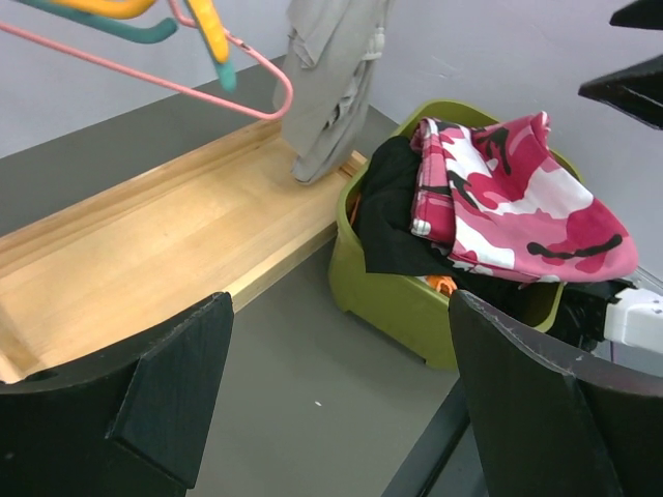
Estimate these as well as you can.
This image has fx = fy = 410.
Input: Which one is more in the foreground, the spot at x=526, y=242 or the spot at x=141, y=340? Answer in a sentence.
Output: The spot at x=141, y=340 is nearer the lens.
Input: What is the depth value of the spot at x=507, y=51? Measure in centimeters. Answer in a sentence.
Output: I'd estimate 71.4 cm.
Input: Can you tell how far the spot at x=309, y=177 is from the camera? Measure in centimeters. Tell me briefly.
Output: Estimated at 64.3 cm.
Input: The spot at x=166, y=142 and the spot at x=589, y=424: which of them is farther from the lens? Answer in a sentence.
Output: That would be the spot at x=166, y=142.
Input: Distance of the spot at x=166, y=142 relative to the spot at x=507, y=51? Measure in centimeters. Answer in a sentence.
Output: I'd say 62.0 cm.
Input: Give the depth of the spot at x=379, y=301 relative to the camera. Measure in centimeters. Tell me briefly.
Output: 48.8 cm from the camera.
